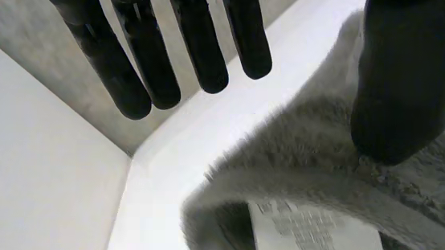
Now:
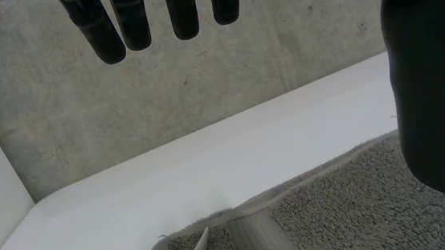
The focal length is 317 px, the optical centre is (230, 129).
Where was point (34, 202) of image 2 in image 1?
[130, 156]
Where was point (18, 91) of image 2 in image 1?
[79, 68]
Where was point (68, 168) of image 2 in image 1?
[145, 121]
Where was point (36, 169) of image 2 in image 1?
[121, 129]
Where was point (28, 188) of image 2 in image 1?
[121, 147]
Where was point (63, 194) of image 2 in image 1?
[151, 143]
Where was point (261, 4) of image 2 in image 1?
out of view
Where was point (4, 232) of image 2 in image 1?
[119, 184]
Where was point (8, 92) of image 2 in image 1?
[71, 72]
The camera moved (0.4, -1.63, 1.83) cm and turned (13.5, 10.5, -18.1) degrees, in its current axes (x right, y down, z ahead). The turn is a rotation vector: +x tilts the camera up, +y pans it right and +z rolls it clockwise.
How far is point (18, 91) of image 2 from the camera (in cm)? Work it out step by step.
In image 1: (79, 68)
Lens distortion: small
With the camera's turn undone = (79, 68) rotated by (-13.5, -10.5, 18.1) degrees = (26, 84)
Parallax in x = 26 - 18 = 8 px, too small to triangulate
Estimated depth ≈ 56.4 cm
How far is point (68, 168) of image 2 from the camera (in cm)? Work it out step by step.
In image 1: (145, 121)
Lens distortion: small
With the camera's turn undone = (145, 121) rotated by (-13.5, -10.5, 18.1) degrees = (73, 159)
Parallax in y = 159 - 168 = -9 px, too small to triangulate
Estimated depth ≈ 61.2 cm
